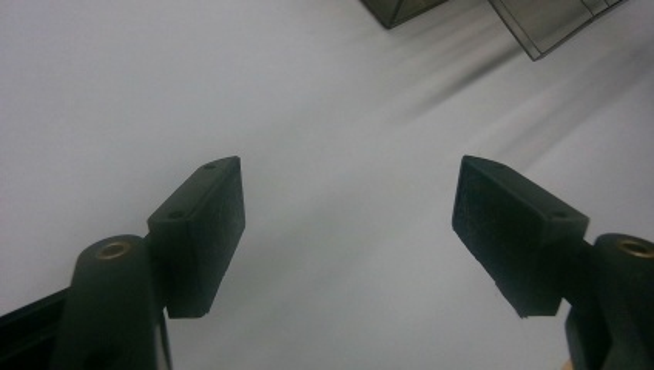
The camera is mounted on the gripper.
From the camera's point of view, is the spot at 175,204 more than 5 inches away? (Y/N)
N

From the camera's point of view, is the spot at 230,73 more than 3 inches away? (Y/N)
Y

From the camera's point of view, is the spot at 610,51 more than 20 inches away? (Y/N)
N

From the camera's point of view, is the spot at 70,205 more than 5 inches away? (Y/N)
Y

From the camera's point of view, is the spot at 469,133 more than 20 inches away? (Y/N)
N

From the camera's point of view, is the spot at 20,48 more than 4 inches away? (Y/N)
Y

